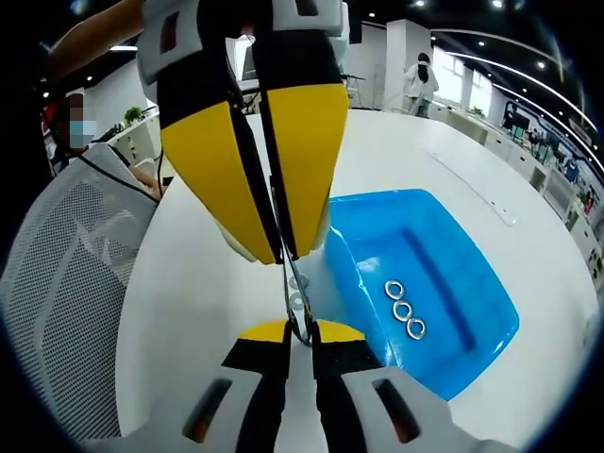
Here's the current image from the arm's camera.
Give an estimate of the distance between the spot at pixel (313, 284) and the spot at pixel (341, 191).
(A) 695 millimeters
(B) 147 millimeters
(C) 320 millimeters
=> (B) 147 millimeters
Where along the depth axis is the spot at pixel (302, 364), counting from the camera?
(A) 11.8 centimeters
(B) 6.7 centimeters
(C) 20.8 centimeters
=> (A) 11.8 centimeters
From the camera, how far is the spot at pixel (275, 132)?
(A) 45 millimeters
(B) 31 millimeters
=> (A) 45 millimeters
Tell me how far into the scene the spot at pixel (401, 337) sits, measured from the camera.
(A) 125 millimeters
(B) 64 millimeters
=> (A) 125 millimeters
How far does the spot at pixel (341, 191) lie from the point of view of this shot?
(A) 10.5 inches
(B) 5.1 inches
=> (A) 10.5 inches
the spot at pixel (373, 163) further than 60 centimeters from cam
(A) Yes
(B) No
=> (B) No
